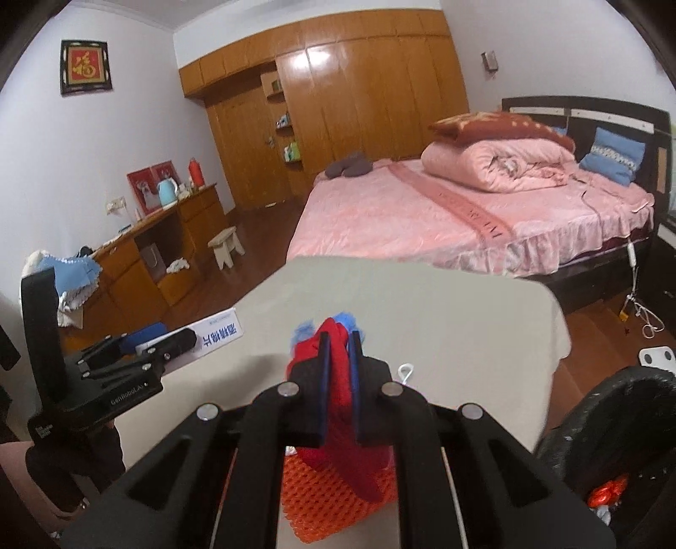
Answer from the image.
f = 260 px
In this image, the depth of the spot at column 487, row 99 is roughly 207.7 centimetres.
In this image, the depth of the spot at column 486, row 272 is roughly 71.3 centimetres.
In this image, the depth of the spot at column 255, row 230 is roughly 286.4 centimetres.
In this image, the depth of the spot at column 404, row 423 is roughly 6.1 centimetres.
